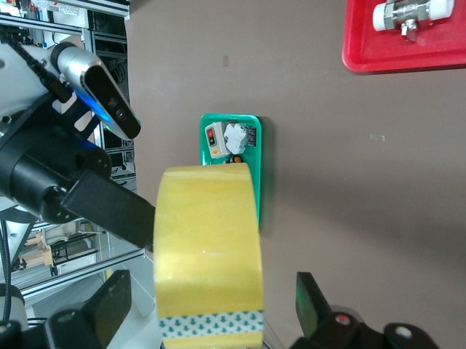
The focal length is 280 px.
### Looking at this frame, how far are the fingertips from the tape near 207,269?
0.018m

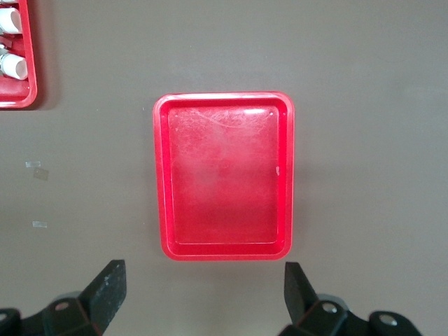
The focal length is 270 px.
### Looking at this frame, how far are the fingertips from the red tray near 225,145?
0.395m

